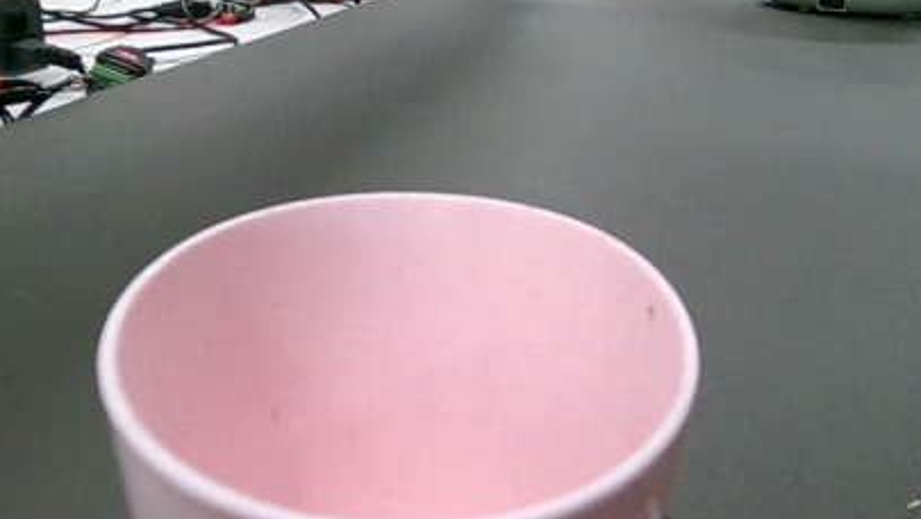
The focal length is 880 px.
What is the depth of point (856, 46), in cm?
86.5
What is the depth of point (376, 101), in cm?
57.0
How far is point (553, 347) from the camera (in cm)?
13.5
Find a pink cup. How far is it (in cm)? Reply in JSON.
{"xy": [396, 410], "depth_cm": 14.7}
